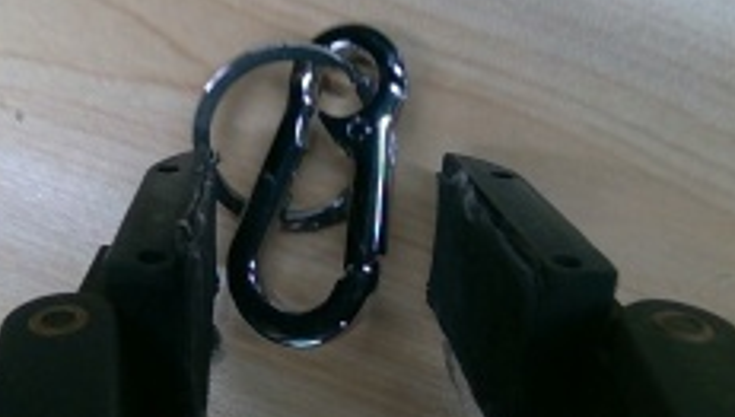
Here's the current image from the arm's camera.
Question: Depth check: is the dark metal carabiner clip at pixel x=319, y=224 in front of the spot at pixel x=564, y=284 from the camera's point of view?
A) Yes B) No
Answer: B)

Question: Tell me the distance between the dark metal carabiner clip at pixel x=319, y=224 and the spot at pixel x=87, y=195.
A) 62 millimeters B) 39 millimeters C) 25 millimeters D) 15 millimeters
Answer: B)

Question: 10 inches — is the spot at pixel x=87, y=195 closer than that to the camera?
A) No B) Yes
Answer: B)

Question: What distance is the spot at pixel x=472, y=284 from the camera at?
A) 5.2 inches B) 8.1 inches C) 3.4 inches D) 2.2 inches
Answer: C)

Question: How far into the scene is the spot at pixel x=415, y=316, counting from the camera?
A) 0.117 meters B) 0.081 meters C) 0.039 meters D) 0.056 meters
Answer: A)

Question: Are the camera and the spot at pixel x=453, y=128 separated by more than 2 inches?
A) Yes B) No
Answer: A)

